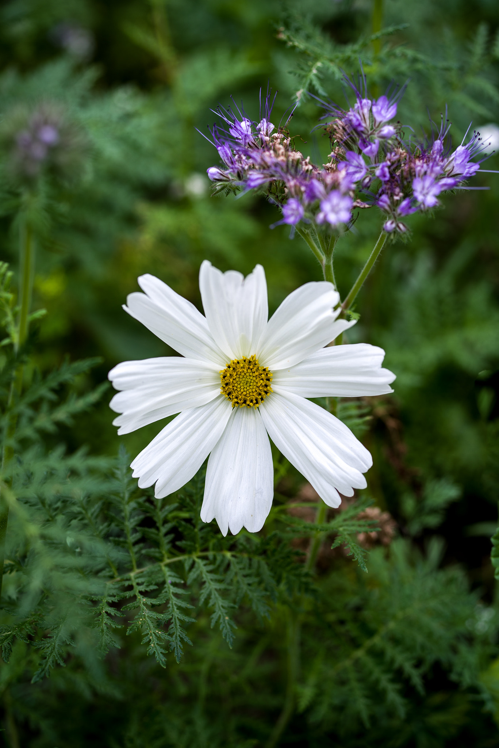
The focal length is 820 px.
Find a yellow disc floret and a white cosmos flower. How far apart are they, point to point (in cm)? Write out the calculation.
Yellow disc floret: pixel (245, 382), depth ≈ 22.1 cm
White cosmos flower: pixel (244, 393), depth ≈ 22.1 cm
Offset in the image plane ≈ 0.3 cm
Depth offset = 22.1 − 22.1 = 0.0 cm
Distance = √(offset in the image plane² + depth offset²) = √(0.3² + 0.0²) = 0.3 cm
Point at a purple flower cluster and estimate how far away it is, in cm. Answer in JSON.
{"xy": [347, 166], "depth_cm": 19.9}
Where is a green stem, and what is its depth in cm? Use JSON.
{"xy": [364, 271], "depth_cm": 20.8}
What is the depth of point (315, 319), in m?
0.200
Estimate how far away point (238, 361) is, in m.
0.224
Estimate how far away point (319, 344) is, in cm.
20.5
